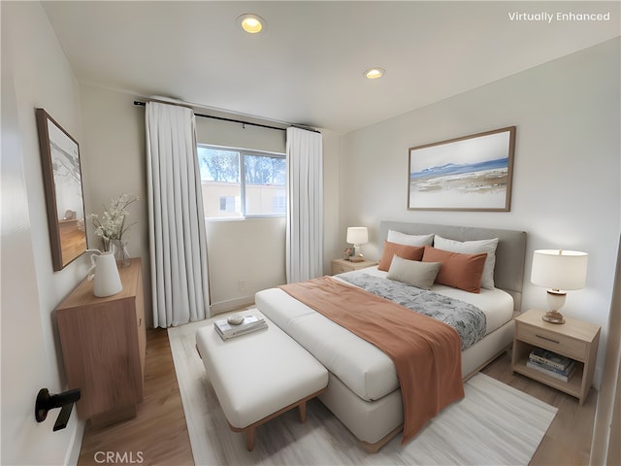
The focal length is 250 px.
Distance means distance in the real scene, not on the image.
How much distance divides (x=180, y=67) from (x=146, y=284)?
2.23 m

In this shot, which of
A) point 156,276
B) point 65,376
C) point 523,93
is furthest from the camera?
point 156,276

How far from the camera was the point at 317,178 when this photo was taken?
12.7ft

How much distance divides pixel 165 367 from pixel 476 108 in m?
3.84

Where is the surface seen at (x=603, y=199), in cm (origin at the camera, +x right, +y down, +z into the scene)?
(220, -25, 191)

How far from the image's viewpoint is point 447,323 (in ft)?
5.87

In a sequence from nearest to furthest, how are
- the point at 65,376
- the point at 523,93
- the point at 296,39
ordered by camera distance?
1. the point at 65,376
2. the point at 296,39
3. the point at 523,93

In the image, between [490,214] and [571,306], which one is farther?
[490,214]

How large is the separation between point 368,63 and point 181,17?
4.53 feet

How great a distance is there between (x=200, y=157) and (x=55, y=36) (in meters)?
1.51

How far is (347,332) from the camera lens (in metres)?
1.73

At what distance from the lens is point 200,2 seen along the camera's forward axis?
1.48 m

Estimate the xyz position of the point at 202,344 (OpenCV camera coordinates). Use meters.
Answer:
(-0.79, 0.81, 1.87)

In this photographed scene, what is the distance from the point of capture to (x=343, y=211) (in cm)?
434

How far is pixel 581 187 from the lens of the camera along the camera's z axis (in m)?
2.01

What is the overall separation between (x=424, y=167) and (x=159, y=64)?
286cm

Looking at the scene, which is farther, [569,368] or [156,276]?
[156,276]

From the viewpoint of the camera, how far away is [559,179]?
2.13 m

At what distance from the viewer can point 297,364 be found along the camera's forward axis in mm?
1555

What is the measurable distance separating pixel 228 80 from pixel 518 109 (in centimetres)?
267

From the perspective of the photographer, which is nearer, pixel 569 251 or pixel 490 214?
pixel 569 251

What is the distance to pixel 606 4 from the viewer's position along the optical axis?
1506mm

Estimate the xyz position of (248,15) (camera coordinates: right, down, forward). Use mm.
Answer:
(-383, -1353, 1581)
